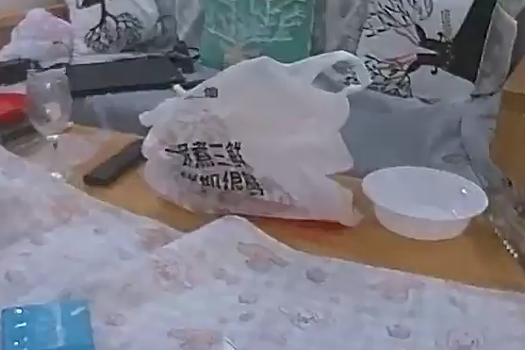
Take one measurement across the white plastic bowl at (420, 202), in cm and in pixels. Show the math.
Actual size ≈ 12.8 cm
Edge pixels: (366, 196), (482, 211)
Size in the image = √((482 - 366)² + (211 - 196)²) = 117 px
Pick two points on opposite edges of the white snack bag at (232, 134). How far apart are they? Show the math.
Actual size ≈ 21.2 cm
Edge pixels: (150, 131), (342, 138)
Size in the image = √((342 - 150)² + (138 - 131)²) = 192 px
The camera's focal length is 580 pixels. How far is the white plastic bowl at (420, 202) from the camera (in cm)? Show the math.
Depth = focal length × actual size / size in the image = 580 × 12.8 / 117 = 63.5 cm
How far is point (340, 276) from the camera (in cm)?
53.9
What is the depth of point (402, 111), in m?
1.49
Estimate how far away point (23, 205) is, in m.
0.57
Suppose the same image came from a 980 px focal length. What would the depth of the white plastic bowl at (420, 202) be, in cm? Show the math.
Depth = focal length × actual size / size in the image = 980 × 12.8 / 117 = 107.2 cm
